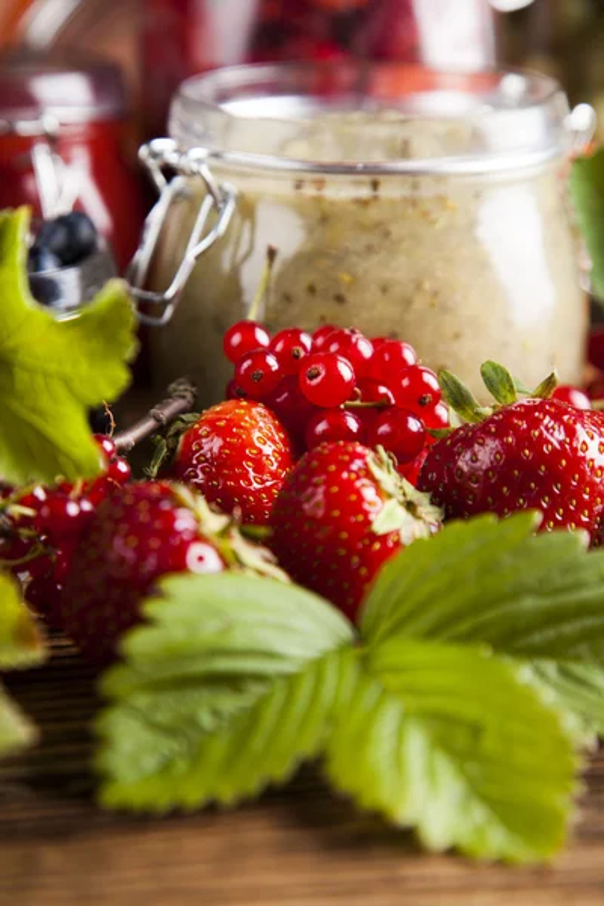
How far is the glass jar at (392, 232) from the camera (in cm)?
37.6
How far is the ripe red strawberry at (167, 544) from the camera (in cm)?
27.9
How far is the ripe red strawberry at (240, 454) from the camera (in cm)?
31.9
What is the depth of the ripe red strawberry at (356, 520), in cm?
29.3
